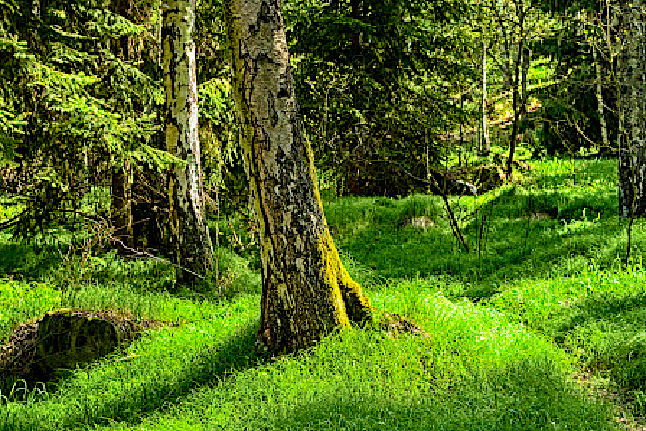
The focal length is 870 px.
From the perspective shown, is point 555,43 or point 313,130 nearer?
point 313,130

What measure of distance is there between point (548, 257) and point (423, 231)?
9.51 feet

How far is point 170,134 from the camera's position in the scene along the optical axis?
1071 cm

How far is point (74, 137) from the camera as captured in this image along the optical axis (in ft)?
30.7

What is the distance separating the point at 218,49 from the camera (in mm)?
13143

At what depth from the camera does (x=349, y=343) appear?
655 centimetres

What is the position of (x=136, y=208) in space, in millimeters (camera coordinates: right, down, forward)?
(-2662, -112, 12566)

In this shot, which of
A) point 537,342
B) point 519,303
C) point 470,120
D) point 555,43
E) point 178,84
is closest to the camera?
point 537,342

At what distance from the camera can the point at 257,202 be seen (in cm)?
685

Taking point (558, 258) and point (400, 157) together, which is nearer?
point (558, 258)

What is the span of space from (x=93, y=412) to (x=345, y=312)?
205cm

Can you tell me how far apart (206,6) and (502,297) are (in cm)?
651

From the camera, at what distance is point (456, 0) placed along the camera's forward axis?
51.6ft

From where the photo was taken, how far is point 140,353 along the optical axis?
7892 millimetres

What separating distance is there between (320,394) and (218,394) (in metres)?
0.87

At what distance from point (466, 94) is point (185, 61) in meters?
9.11

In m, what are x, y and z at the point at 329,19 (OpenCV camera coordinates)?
(0.12, -3.43, 15.11)

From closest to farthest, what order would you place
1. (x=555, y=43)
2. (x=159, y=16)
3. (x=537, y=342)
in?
1. (x=537, y=342)
2. (x=159, y=16)
3. (x=555, y=43)

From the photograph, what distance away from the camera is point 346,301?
23.1 ft

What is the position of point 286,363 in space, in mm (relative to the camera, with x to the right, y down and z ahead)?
(-268, 1092, 6509)

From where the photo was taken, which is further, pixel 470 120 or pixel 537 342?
pixel 470 120

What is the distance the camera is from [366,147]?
624 inches

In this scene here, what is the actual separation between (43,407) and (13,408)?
0.74 ft
